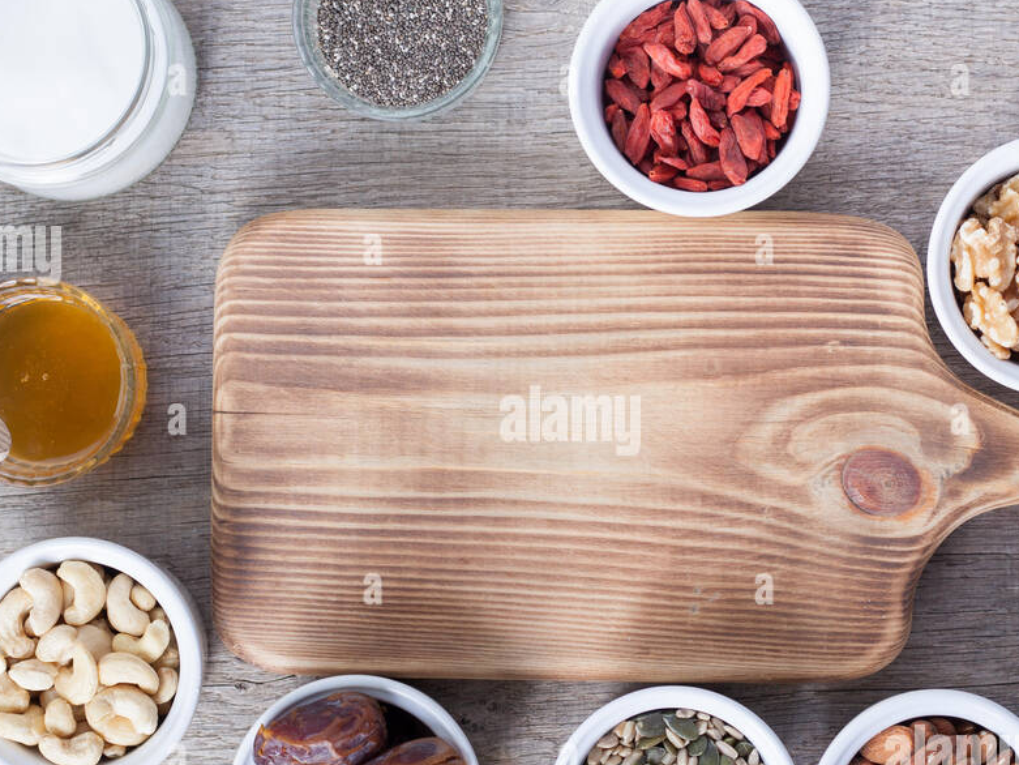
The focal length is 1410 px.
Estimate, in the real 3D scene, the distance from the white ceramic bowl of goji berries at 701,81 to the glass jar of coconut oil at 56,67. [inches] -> about 8.9 in
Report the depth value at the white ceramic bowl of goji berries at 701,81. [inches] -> about 19.2 in
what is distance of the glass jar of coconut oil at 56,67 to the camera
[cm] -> about 49.3 cm
